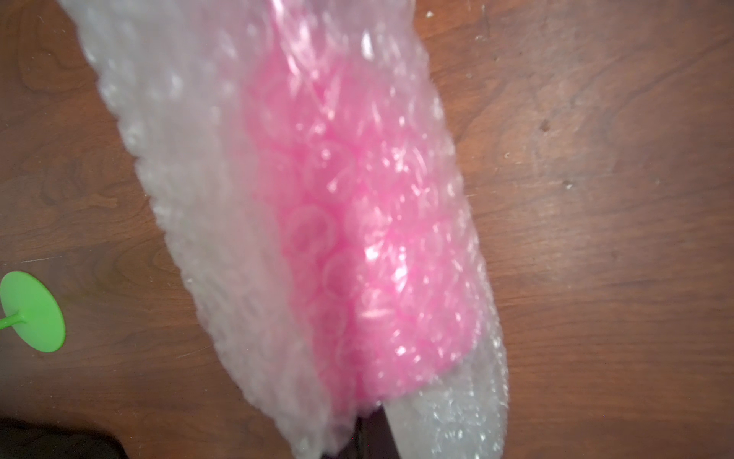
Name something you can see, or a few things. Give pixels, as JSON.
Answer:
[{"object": "pink wine glass", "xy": [377, 238]}]

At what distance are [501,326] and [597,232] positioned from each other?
61 mm

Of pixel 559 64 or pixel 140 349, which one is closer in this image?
pixel 559 64

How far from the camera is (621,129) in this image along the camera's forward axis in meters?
0.107

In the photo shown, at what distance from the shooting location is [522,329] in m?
0.134

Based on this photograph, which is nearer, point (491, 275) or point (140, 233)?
point (491, 275)

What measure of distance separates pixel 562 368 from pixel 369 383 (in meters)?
0.102

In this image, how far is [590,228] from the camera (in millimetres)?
117

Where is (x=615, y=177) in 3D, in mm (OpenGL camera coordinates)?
(110, 23, -111)

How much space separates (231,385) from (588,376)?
0.748 ft

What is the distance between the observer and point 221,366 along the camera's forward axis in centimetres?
18.8

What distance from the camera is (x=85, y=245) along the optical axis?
198 mm

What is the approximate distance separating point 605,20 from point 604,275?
0.100m

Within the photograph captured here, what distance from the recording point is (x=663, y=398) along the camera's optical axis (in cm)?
12.7

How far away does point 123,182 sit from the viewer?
17.4 centimetres

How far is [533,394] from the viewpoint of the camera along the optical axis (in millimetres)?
141

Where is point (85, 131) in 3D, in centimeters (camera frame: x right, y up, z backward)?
(-18.6, 6.5, -17.2)

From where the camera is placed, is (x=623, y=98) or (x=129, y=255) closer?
(x=623, y=98)
